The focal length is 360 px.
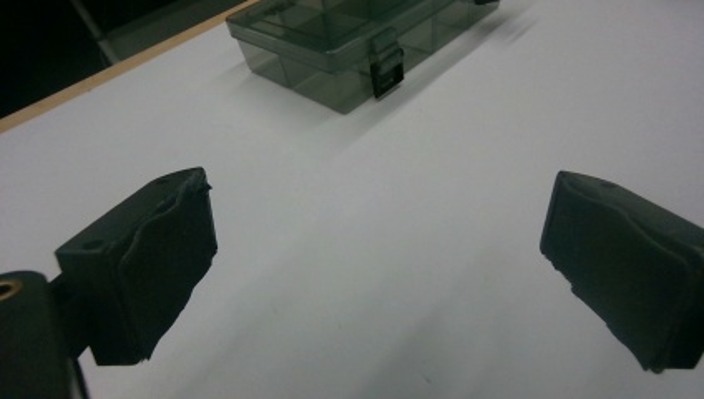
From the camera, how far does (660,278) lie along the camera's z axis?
0.063m

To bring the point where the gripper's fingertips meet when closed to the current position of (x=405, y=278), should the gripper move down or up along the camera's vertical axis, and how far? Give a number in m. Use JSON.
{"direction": "down", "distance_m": 0.038}

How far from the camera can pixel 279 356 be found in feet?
0.460

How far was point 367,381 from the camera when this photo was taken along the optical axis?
12.8 centimetres

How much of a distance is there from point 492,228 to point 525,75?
0.136 meters

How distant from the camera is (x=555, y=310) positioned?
0.440 feet

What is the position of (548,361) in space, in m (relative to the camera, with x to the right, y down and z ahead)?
(0.067, 0.056, 0.123)

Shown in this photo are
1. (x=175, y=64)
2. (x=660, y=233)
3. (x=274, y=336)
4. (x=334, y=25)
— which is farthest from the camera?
(x=175, y=64)

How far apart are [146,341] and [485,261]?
0.128m

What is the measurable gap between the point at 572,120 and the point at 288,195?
0.167 metres

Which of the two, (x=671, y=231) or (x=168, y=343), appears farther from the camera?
(x=168, y=343)

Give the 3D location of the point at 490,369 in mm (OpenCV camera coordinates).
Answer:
(48, 59, 124)

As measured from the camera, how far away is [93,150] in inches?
10.84

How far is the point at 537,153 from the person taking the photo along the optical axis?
0.191 meters

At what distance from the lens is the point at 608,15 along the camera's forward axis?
0.279m

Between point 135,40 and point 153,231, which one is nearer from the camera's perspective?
point 153,231

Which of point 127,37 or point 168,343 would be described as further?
point 127,37

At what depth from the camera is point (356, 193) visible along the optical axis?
7.64 inches

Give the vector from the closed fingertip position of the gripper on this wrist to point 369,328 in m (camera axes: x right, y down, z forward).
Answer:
(0.002, 0.055, 0.034)

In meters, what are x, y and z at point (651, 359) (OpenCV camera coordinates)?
(0.053, 0.028, 0.063)

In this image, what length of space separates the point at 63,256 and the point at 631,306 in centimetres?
10.4

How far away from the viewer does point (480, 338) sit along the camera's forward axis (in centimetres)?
13.2

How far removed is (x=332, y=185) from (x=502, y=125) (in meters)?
0.106

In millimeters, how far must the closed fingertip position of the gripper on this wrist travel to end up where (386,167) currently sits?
99

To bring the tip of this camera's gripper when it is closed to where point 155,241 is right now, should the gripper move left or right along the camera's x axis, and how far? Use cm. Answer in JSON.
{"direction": "left", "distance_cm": 4.4}

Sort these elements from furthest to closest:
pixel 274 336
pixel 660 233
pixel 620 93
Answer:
pixel 620 93 → pixel 274 336 → pixel 660 233

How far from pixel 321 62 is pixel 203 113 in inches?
4.68
